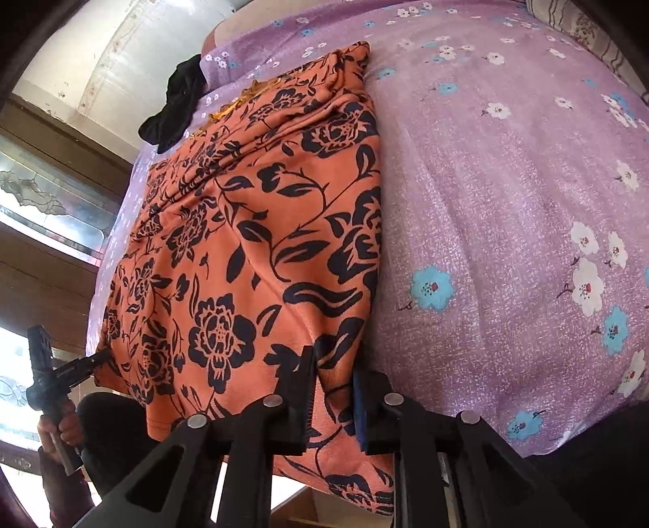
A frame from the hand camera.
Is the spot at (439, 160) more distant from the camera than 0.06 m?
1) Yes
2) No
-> 1
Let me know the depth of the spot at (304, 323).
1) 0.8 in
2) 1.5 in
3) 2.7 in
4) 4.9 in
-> 4
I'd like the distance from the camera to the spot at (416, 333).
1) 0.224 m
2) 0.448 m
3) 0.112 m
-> 3
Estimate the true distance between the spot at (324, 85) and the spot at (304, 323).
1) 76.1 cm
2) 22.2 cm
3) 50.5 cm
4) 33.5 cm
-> 2
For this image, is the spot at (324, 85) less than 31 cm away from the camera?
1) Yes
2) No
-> 1
